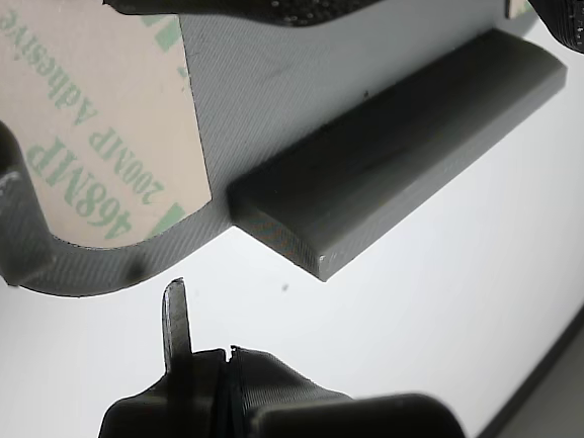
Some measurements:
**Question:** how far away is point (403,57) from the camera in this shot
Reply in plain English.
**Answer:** Point (403,57) appears at a camera distance of 13.7 cm.

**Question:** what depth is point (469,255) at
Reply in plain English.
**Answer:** Point (469,255) has a depth from the camera of 34.5 cm.

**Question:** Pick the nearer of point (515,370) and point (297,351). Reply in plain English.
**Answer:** Weighing point (515,370) against point (297,351) for camera distance, the nearer is point (297,351).

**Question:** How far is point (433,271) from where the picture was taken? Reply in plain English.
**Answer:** Along the camera's viewing axis, point (433,271) is 32.0 cm out.

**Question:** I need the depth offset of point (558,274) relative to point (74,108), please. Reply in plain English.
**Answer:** From the viewpoint, point (558,274) is farther than point (74,108) by approximately 42.1 cm.

